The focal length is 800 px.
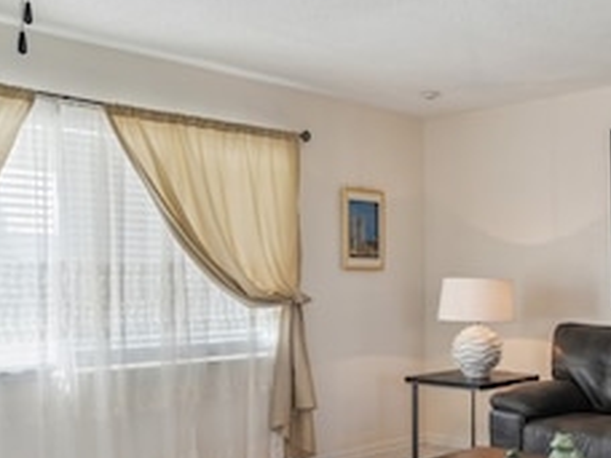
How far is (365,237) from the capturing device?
212 inches

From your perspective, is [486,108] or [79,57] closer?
[79,57]

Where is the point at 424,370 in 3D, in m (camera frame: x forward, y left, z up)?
(5.65, -0.86, -1.02)

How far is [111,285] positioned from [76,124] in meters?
0.80

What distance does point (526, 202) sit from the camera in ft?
16.5

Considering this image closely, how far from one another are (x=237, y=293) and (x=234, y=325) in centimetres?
21

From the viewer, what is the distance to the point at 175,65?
4.71 meters

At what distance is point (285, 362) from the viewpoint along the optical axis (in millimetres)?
4828

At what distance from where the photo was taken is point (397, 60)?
431 cm

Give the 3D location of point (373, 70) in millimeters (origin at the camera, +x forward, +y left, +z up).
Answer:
(4577, -410, 876)

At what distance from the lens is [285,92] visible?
510cm

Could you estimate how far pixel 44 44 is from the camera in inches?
168

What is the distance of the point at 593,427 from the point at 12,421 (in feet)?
8.85

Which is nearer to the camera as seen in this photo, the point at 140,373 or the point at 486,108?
the point at 140,373

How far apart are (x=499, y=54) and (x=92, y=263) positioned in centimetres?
228

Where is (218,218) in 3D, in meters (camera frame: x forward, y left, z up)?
(4.64, 0.43, 0.05)

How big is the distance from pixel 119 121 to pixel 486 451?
96.9 inches

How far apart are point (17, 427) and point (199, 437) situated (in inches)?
36.3

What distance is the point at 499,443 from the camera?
3.94m

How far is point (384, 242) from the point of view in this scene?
5499 millimetres
